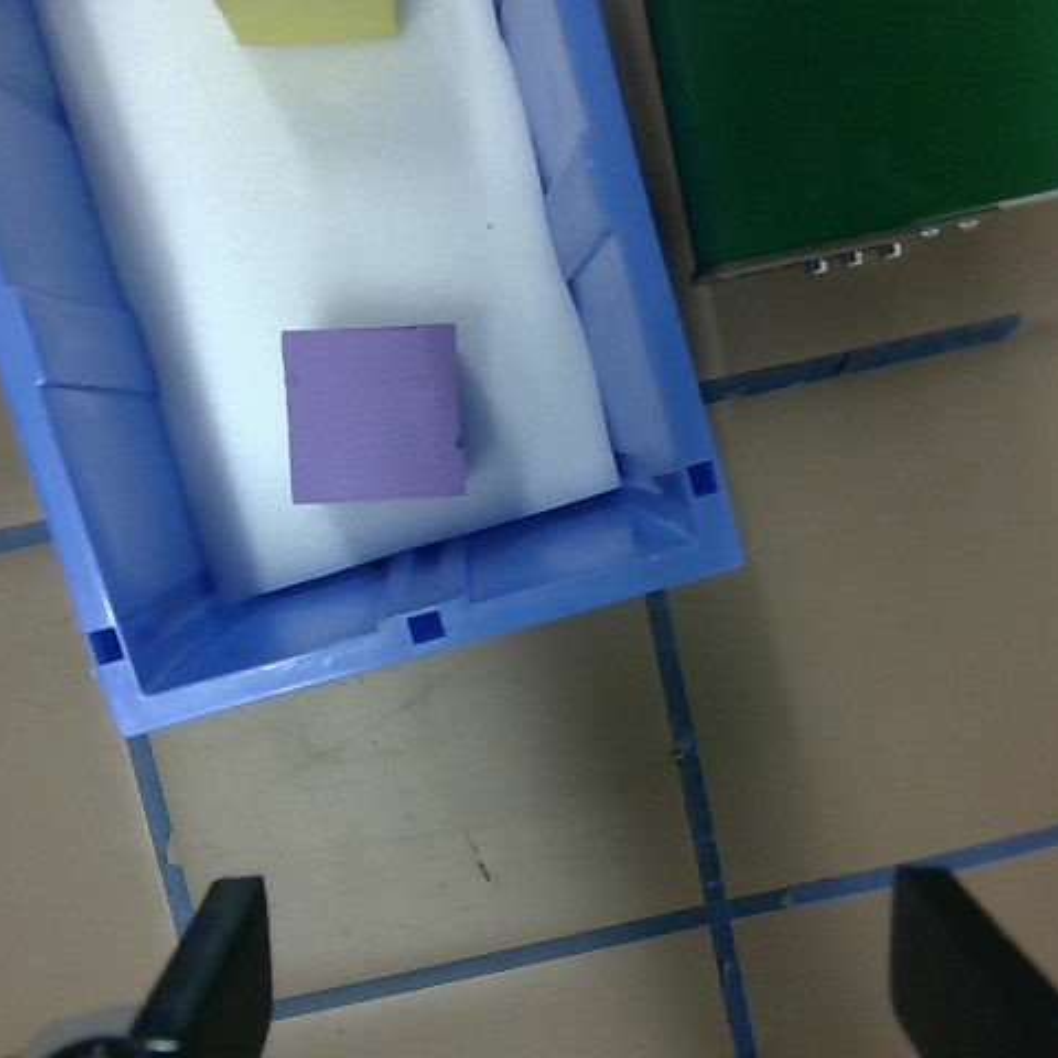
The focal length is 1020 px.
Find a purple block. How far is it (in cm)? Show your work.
Position in the image: (373, 411)
Endpoints: (288, 419), (462, 408)
Size in the image = sqrt((462 - 288)^2 + (419 - 408)^2) = 174 px
Actual size: about 6.0 cm
Depth = focal length * actual size / size in the image = 1020 * 6.0 / 174 = 35.2 cm
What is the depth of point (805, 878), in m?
0.472
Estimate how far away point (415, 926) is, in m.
0.467
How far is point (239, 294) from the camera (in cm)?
40.1
